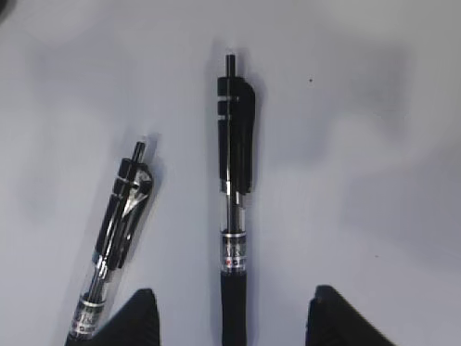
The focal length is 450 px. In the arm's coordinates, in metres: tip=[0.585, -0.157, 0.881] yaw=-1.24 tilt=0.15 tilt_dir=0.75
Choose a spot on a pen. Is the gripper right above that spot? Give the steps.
Pen: at (236, 93)
Spot straight below the gripper: (238, 211)
Error right in the image ~ -0.001 m
Error up in the image ~ 0.049 m
Image right, in the arm's axes = (cos(yaw), sin(yaw)) = (cos(-1.24), sin(-1.24)) = (0.325, -0.946)
Image up, in the arm's axes = (-sin(yaw), cos(yaw)) = (0.946, 0.325)
Move = error right * image right + error up * image up = -0.001 * (0.325, -0.946) + 0.049 * (0.946, 0.325) = (0.046, 0.017) m
Target = tip + move = (0.585, -0.157) + (0.046, 0.017) = (0.631, -0.140) m
Distance to move = sqrt(0.046**2 + 0.017**2) = 0.049 m
Lined up (within 0.02 m)? 0.049 >= 0.02, so no
